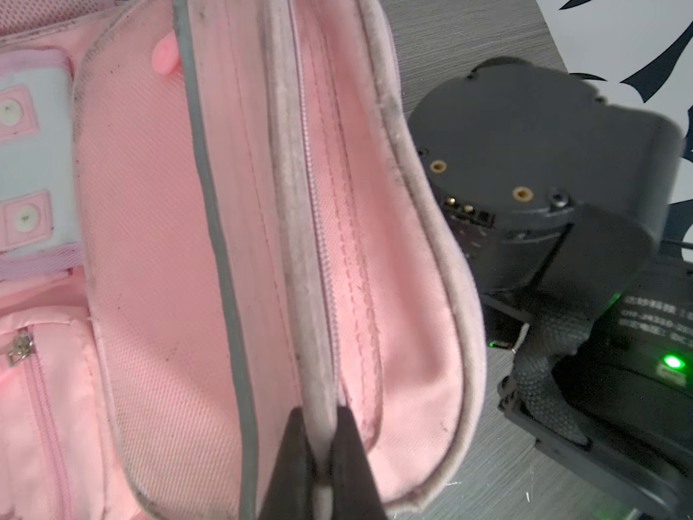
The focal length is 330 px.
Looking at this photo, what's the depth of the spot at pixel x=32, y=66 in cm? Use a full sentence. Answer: The camera sees the spot at pixel x=32, y=66 at a depth of 20.8 cm.
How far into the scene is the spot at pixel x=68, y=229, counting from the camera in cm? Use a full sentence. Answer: The distance from the camera to the spot at pixel x=68, y=229 is 21.1 cm.
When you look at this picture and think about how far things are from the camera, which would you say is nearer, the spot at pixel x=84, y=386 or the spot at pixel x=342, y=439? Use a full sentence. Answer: Between the spot at pixel x=84, y=386 and the spot at pixel x=342, y=439, the lens is nearest to the spot at pixel x=342, y=439.
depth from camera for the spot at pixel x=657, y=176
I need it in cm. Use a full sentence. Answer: The camera is separated from the spot at pixel x=657, y=176 by 9.9 cm.
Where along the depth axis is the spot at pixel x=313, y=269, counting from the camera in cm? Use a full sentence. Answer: The distance from the camera to the spot at pixel x=313, y=269 is 8.6 cm.
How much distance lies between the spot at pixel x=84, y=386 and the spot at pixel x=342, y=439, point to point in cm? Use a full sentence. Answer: The actual distance between the spot at pixel x=84, y=386 and the spot at pixel x=342, y=439 is close to 20.9 cm.
